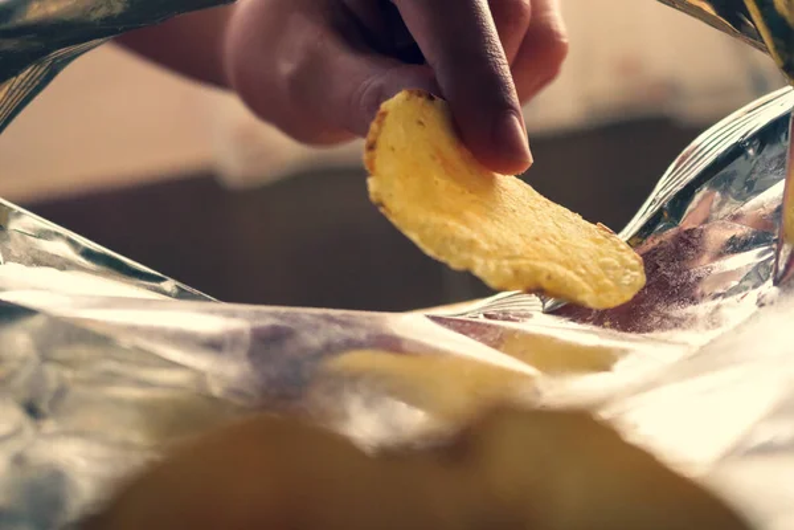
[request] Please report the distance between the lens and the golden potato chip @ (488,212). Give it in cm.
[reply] ~26.4 cm.
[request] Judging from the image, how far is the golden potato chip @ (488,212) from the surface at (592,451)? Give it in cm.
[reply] ~6.8 cm.
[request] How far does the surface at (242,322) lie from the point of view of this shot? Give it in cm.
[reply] ~23.2 cm.
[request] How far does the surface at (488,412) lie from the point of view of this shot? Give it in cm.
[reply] ~21.5 cm.
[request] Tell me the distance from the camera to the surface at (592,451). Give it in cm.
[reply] ~20.8 cm.
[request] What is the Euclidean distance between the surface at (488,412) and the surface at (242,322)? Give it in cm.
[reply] ~4.4 cm.
